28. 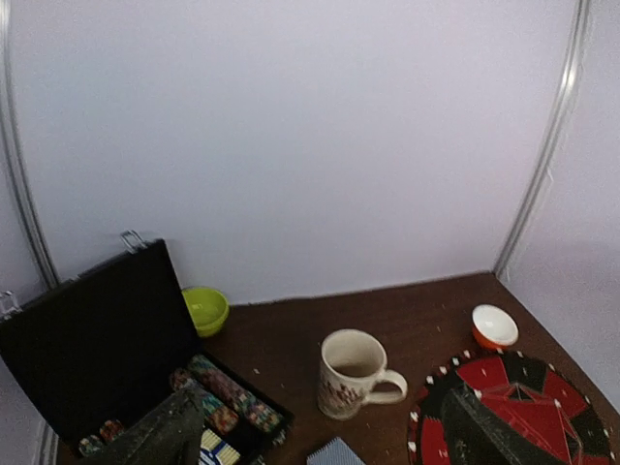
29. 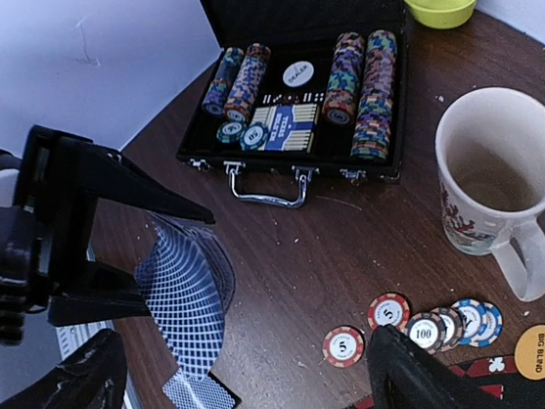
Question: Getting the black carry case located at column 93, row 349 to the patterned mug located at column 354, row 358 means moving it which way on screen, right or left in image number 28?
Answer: right

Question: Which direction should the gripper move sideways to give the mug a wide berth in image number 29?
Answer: left

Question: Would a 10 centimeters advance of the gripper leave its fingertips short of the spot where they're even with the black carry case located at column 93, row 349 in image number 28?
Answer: yes

